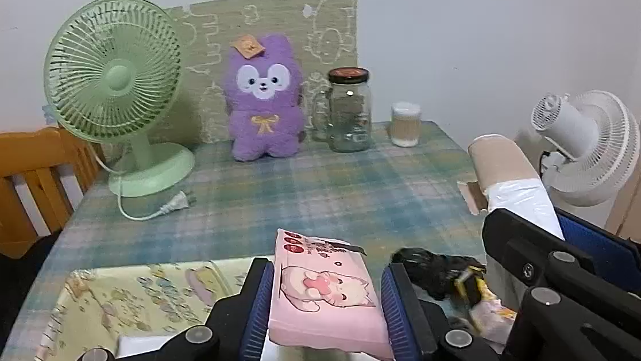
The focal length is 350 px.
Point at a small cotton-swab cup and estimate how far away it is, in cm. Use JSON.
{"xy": [406, 124], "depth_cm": 62.7}
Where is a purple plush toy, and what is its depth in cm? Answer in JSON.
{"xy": [264, 104], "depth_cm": 58.3}
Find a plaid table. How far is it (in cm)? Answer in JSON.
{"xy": [321, 190], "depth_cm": 53.0}
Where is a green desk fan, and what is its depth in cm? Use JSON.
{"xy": [120, 87], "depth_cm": 41.0}
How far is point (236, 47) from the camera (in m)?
0.588
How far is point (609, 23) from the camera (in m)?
0.710
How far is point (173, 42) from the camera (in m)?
0.450
